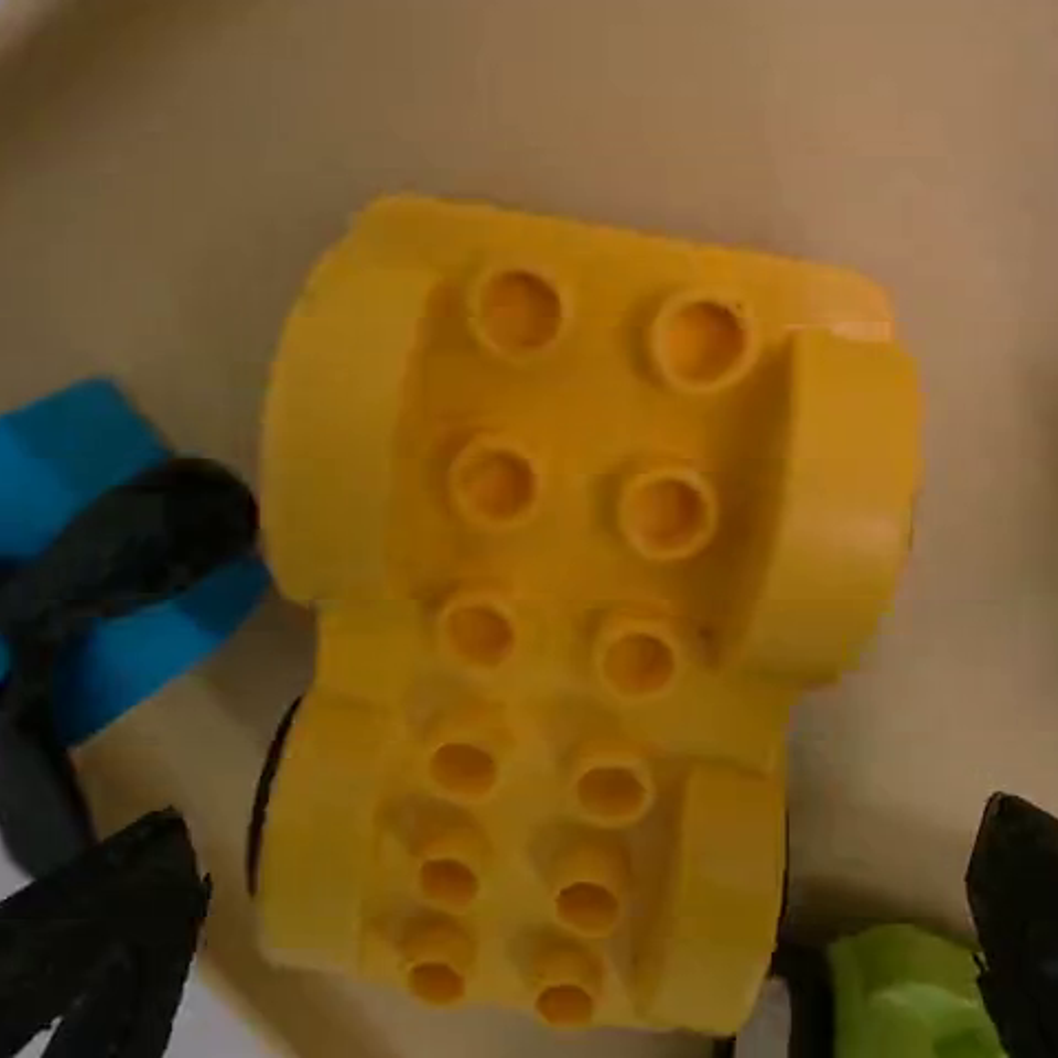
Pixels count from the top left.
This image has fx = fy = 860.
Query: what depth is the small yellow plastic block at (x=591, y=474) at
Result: 0.081 meters
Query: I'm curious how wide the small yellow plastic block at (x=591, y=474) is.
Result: 0.055 meters
